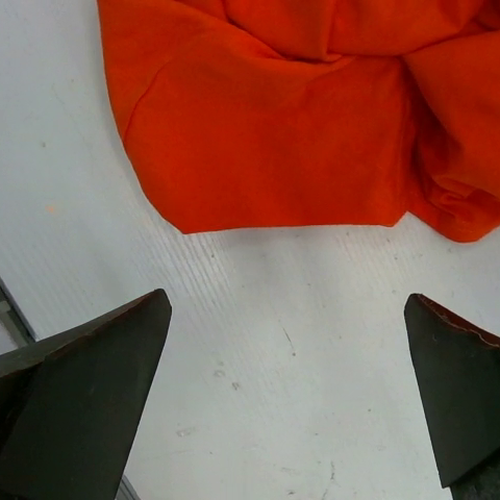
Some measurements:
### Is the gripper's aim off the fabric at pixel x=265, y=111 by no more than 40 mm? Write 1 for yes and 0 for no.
1

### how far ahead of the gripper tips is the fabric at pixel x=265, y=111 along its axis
0.128 m

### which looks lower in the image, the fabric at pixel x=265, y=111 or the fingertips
the fingertips

